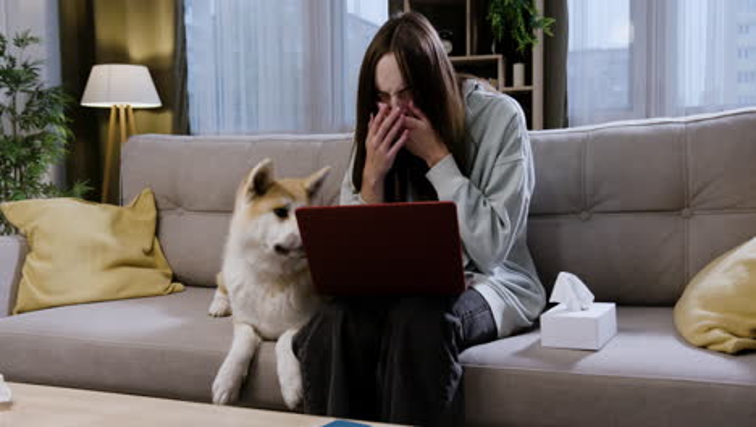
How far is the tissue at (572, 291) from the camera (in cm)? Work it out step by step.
Opposite edges: (553, 284), (593, 302)
Real size: about 8.8 cm
Size in pixels = sqrt((593 - 553)^2 + (302 - 284)^2) = 44 px
Focal length: about 740 px
Depth = focal length * real size / size in pixels = 740 * 8.8 / 44 = 148.0 cm
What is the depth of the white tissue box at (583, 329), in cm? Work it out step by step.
Opposite edges: (540, 326), (617, 326)
Real size: about 14.8 cm
Size in pixels = 617 - 540 = 77 px
Depth = focal length * real size / size in pixels = 740 * 14.8 / 77 = 142.2 cm
